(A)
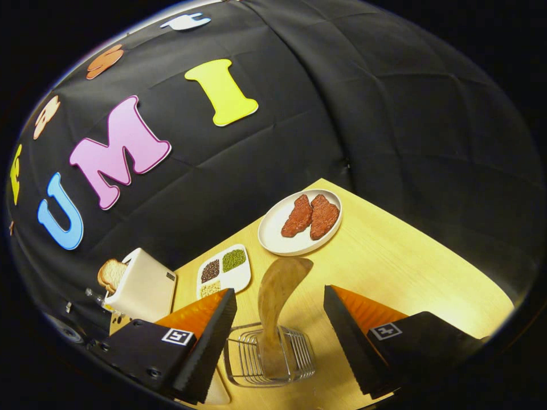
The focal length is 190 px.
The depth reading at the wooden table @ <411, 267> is 7.9 inches.
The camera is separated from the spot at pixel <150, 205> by 20.3 inches.
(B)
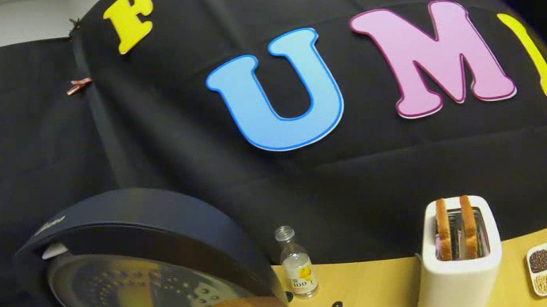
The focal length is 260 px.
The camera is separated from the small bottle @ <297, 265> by 19.1 inches.
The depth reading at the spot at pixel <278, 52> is 22.6 inches.
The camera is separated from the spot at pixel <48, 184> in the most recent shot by 24.7 inches.
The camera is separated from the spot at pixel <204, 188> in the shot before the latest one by 22.6 inches.
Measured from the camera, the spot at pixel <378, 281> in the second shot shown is 17.9 inches away.
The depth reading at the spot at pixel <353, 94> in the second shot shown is 22.0 inches.
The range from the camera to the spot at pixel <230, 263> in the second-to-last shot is 15.9 inches.
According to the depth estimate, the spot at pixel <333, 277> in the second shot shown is 20.7 inches from the camera.
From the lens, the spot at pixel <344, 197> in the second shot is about 24.4 inches away.
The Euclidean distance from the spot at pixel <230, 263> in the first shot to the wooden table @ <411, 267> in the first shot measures 14.7 inches.
